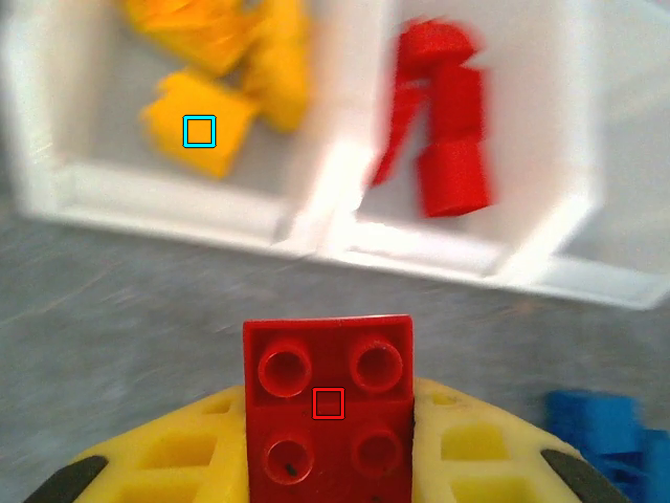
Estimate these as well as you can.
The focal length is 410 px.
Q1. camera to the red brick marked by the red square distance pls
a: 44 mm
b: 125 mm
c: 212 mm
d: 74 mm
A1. d: 74 mm

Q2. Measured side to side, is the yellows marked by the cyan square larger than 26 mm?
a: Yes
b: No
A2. a: Yes

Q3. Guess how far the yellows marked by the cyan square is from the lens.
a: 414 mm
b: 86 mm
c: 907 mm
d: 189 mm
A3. d: 189 mm

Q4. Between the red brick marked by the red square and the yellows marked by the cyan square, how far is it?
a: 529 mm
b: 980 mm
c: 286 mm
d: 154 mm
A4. d: 154 mm

